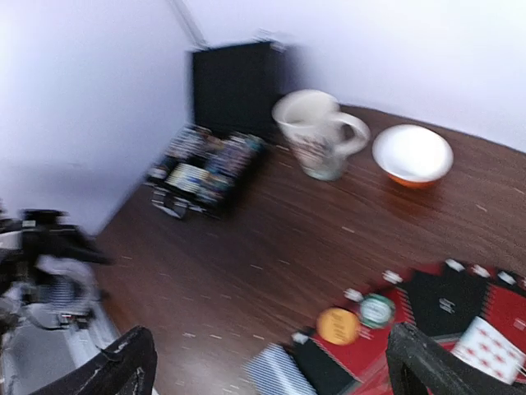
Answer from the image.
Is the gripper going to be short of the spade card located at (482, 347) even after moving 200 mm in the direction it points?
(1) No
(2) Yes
1
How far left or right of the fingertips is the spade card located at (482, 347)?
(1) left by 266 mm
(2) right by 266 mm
2
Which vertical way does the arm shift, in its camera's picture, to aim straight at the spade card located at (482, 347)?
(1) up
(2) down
2
